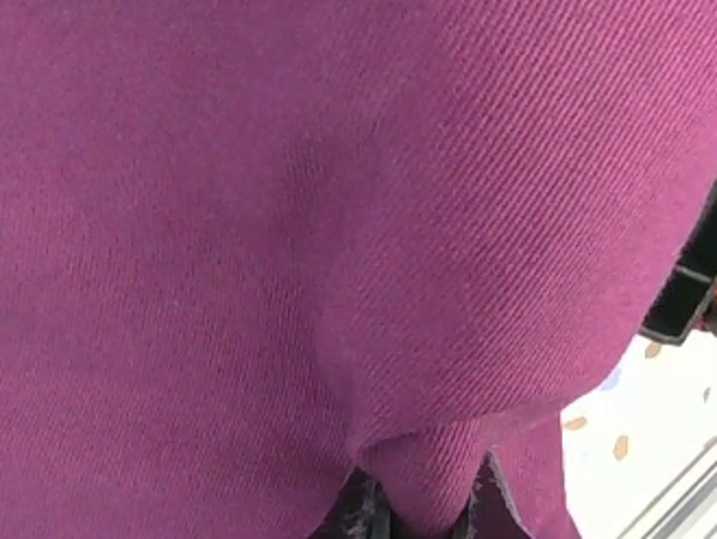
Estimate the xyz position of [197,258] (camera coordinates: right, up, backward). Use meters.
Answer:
(-0.026, 0.002, -0.147)

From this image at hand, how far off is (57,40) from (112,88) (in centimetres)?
1.1

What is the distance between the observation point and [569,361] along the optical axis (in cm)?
10.8

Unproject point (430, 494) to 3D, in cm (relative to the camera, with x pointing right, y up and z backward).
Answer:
(1.0, -3.0, -11.2)

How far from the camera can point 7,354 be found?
0.530 feet

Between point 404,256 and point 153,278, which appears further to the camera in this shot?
point 153,278

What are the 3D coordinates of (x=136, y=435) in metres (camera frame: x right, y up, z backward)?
(-0.039, -0.030, -0.157)

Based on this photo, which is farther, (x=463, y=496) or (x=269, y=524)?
(x=269, y=524)

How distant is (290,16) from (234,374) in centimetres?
5.9

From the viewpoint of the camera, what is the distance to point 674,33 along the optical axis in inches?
3.89

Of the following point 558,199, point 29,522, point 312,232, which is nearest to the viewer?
point 558,199

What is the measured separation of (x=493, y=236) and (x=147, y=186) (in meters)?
0.070

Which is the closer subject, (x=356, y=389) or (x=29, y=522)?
(x=356, y=389)

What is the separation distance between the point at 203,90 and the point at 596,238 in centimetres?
7.2

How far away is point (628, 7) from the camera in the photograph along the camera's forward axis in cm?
9.7

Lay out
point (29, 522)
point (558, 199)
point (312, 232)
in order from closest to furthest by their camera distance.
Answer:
1. point (558, 199)
2. point (312, 232)
3. point (29, 522)

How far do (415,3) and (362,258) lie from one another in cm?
3.3

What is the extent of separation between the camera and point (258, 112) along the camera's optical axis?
0.138 metres

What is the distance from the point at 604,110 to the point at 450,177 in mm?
20

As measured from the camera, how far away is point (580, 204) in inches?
4.03

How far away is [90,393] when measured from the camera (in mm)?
158

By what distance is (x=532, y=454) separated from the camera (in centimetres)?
13.7

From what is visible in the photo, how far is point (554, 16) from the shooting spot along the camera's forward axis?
0.320ft
